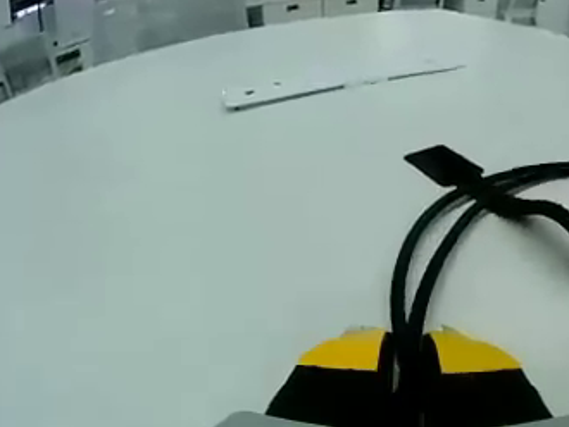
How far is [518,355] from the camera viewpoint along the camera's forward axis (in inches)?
4.23

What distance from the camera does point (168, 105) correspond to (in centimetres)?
40.6

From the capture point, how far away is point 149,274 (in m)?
0.182

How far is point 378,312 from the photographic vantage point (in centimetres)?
14.1

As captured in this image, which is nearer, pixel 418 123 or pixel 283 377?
pixel 283 377

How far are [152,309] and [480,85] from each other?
36.9 cm

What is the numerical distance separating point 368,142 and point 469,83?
0.595 ft

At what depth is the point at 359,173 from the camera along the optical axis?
22.7cm

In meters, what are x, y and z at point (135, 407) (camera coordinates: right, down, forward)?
(-0.065, 0.077, 0.122)

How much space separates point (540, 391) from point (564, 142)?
0.702 feet

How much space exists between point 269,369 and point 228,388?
0.018 meters

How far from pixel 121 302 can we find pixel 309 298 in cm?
9.6

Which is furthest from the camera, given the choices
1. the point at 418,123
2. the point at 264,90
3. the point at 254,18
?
the point at 254,18

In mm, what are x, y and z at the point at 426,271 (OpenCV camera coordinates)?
(59, 26, 146)

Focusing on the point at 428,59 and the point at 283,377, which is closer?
the point at 283,377

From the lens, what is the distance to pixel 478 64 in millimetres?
401

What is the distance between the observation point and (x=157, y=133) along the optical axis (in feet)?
1.111

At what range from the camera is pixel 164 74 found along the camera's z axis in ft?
1.811

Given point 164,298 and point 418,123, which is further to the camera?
point 418,123

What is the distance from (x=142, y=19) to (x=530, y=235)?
1.060 meters

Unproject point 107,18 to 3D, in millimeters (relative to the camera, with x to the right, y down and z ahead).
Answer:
(-563, -512, 865)

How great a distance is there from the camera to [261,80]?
430 mm

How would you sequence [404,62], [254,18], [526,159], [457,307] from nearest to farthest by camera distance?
1. [457,307]
2. [526,159]
3. [404,62]
4. [254,18]
